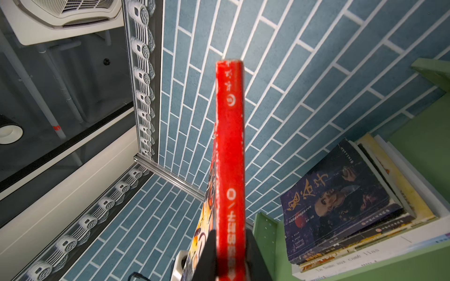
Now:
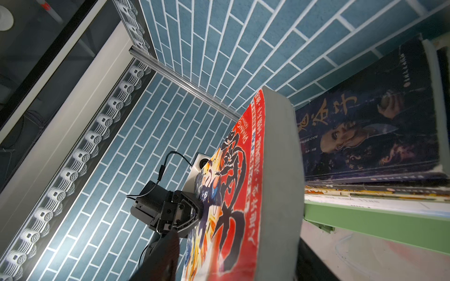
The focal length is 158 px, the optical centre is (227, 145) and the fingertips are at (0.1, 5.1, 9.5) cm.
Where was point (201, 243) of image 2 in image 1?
out of view
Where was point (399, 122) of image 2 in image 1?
[359, 182]
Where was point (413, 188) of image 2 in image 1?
[389, 222]
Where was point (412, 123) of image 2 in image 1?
[365, 180]
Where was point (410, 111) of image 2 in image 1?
[361, 174]
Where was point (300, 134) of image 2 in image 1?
[296, 209]
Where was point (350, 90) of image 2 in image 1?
[322, 170]
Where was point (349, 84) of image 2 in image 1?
[319, 167]
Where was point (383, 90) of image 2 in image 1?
[341, 167]
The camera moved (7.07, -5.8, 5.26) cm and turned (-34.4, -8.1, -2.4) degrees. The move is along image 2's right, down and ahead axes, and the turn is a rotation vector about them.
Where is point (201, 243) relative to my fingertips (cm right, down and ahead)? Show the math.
In image 1: out of view, so can't triangulate
Depth by eye ≈ 16.2 cm
Right of the camera ≈ -2.6 cm
Down from the camera ≈ 9.3 cm
From the fingertips = (right, down, depth) - fingertips = (-2.6, 9.3, 16.2) - (0.1, 5.1, 9.5) = (-2.7, 4.2, 6.7) cm
Is that point where the fingertips would close? no
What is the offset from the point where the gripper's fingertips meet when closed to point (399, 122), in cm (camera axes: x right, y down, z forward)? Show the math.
In image 1: (359, 182)
Lens distortion: small, but non-square pixels can throw off triangulation
Depth by eye ≈ 16.0 cm
Right of the camera ≈ 17.5 cm
Down from the camera ≈ -2.2 cm
From the fingertips = (right, down, depth) - fingertips = (17.5, -2.2, 16.0) - (0.1, 5.1, 9.5) = (17.4, -7.3, 6.5) cm
Is that point where the fingertips would close? no
